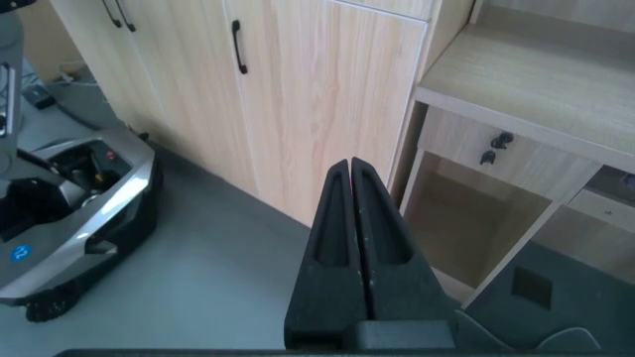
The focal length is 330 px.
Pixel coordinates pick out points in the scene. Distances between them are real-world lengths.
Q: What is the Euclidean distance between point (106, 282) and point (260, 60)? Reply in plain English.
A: The distance from point (106, 282) to point (260, 60) is 84.8cm.
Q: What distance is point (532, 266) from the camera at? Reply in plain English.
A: The image puts point (532, 266) at a depth of 110.8cm.
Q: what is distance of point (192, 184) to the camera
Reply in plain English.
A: From where the picture was taken, point (192, 184) is about 125.3cm away.
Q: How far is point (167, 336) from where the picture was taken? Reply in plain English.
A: The distance between the lens and point (167, 336) is 91.8cm.
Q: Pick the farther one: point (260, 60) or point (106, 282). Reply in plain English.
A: Out of point (260, 60) and point (106, 282), the one further from the camera is point (106, 282).
